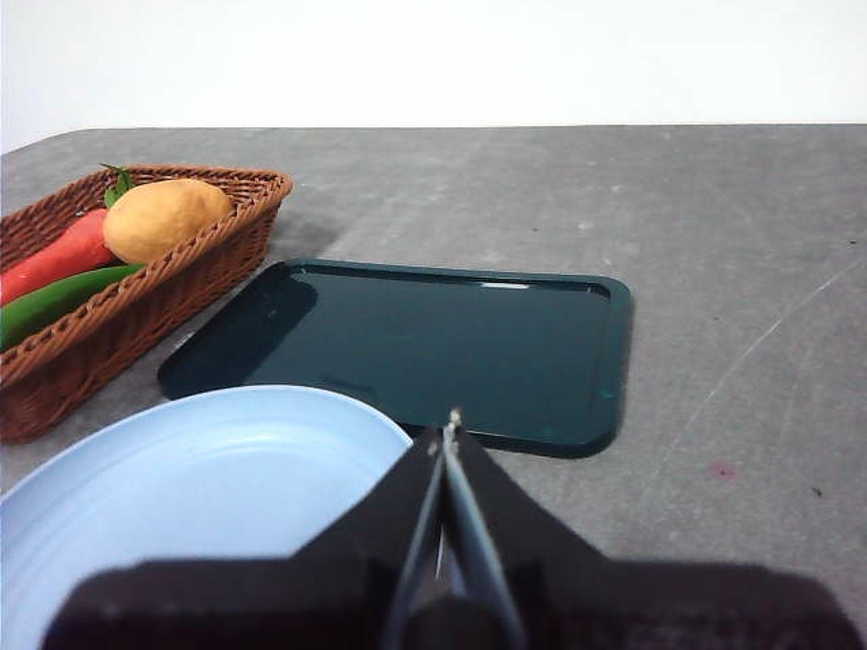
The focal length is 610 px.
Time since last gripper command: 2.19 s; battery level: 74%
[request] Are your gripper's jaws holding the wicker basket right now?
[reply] No, the gripper isn't holding the basket.
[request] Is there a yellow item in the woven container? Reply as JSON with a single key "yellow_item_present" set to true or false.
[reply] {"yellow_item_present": true}
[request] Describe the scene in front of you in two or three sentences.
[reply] A grey tabletop holds a brown wicker basket of produce on the left, with a yellow item, a red item and a green item inside. A dark green tray lies in the middle, and a light blue round plate is in the left foreground. My dark gripper reaches in from the bottom, and the wall behind the table is white.
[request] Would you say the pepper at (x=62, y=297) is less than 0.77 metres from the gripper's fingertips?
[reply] Yes.
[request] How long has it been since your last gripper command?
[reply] It has been 2.19 s since my last gripper command.
